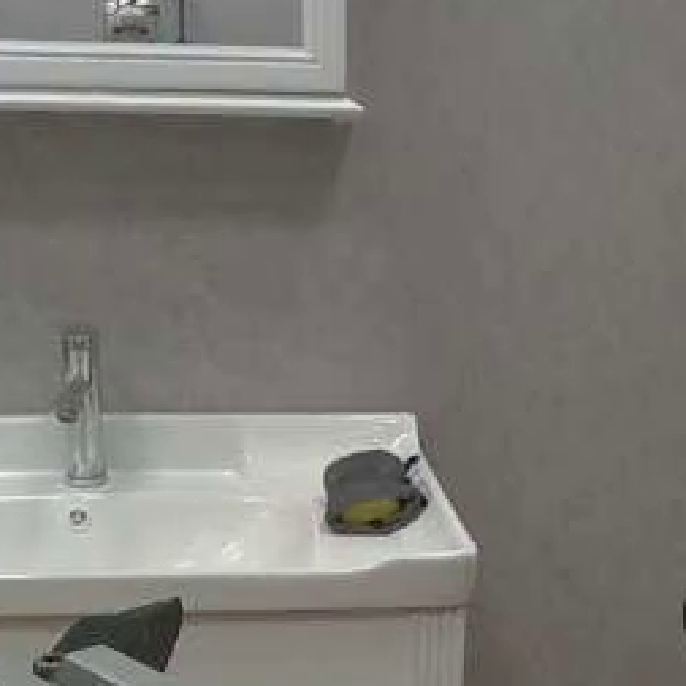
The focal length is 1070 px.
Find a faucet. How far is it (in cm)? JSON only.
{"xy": [79, 410], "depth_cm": 118.1}
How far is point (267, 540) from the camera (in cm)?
118.6
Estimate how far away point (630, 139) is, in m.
1.354
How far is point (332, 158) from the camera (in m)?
1.319
